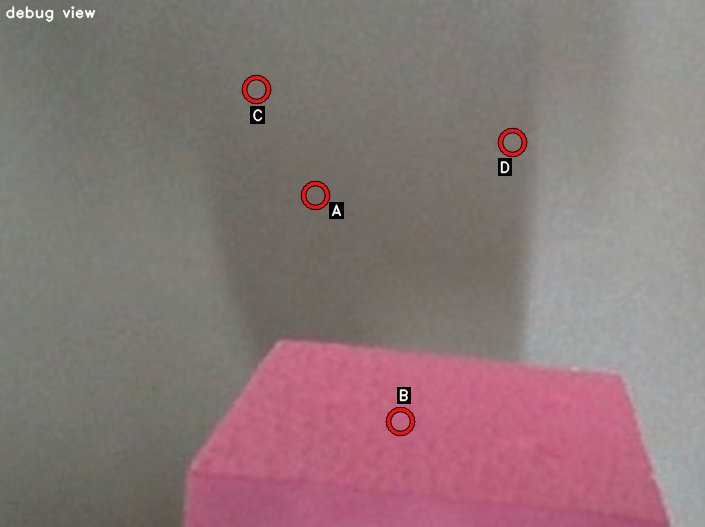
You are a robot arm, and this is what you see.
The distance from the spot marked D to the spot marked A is 0.048 m.
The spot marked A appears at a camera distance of 0.246 m.
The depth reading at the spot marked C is 0.242 m.
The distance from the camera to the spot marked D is 0.239 m.
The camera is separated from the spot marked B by 0.142 m.
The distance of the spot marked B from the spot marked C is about 0.121 m.
